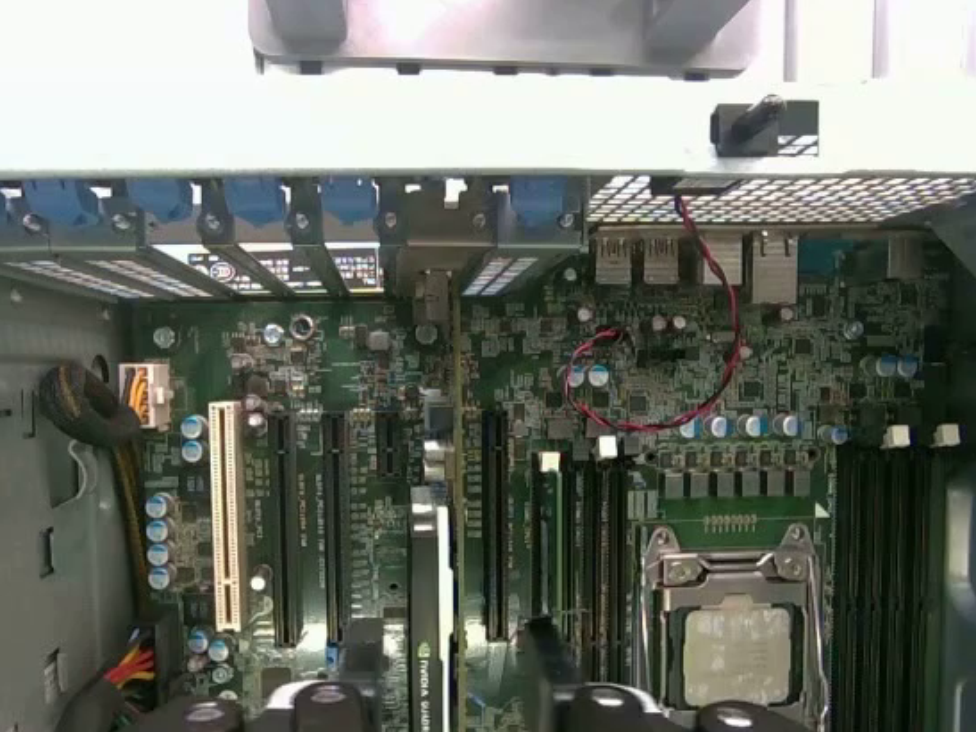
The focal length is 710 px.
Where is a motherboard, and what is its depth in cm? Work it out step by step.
Position in the image: (379, 490)
Endpoints: (150, 570), (837, 524)
Apparent span = sqrt((837 - 150)^2 + (570 - 524)^2) = 689 px
Actual span: about 27.3 cm
Depth = focal length * actual span / apparent span = 710 * 27.3 / 689 = 28.1 cm
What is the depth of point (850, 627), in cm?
28.3
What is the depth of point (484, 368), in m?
0.27
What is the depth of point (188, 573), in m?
0.27
